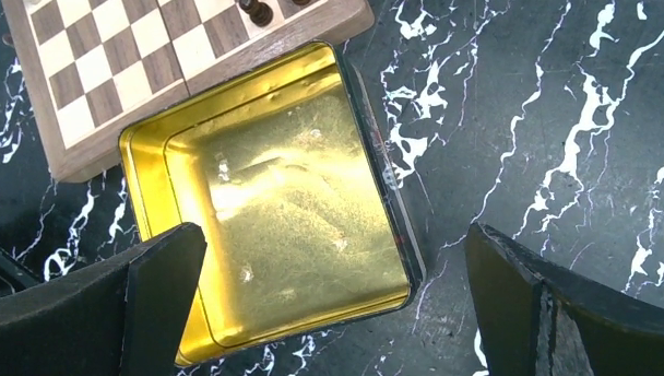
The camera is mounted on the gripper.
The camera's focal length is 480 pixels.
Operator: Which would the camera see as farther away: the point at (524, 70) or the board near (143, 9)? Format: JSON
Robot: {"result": "board near (143, 9)"}
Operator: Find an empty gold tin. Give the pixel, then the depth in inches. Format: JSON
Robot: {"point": [286, 185], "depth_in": 13.7}
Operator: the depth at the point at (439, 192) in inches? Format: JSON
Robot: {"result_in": 12.4}
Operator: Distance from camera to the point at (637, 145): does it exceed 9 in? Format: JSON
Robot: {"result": true}
